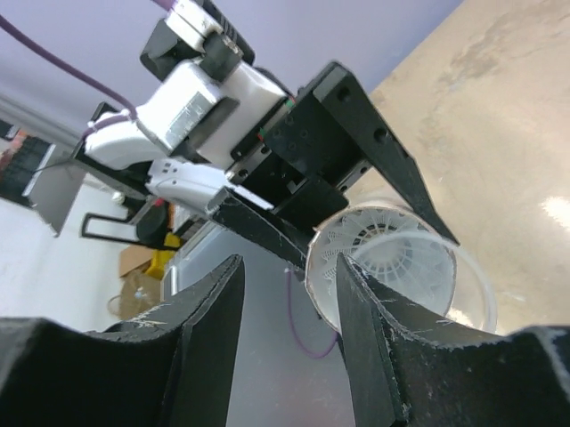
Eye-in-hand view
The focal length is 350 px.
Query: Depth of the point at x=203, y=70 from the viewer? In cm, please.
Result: 16.3 cm
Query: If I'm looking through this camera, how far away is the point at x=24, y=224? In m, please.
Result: 2.573 m
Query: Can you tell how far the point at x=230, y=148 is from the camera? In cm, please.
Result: 21.3 cm
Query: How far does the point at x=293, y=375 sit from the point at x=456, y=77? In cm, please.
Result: 54.7 cm
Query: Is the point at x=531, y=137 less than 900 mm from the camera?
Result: yes
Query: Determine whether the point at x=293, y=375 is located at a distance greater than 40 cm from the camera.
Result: yes
